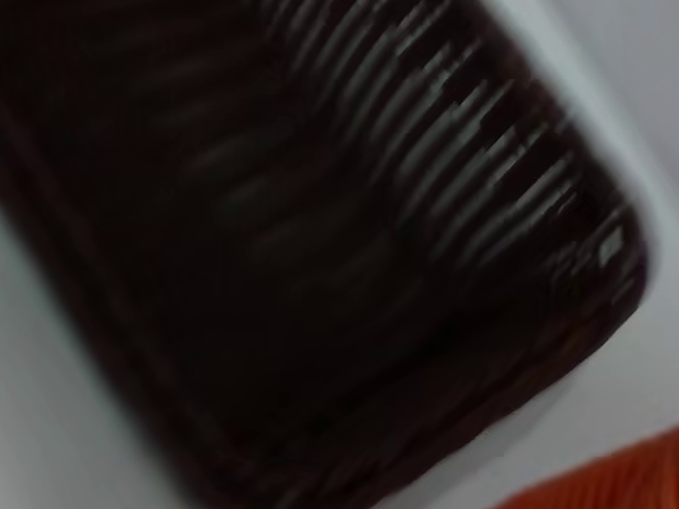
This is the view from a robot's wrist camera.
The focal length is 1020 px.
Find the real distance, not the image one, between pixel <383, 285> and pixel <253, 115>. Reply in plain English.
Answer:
Measured in 3D, the distance from pixel <383, 285> to pixel <253, 115> is 9.2 cm.
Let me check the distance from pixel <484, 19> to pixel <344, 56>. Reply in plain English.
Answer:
From pixel <484, 19> to pixel <344, 56> it is 6.8 cm.
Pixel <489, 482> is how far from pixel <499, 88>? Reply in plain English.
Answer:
The segment joining pixel <499, 88> and pixel <489, 482> has a length of 15.6 cm.
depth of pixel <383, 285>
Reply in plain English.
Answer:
The distance between the lens and pixel <383, 285> is 42.4 cm.
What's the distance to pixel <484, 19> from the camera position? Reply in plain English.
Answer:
From where the picture was taken, pixel <484, 19> is about 40.8 cm away.
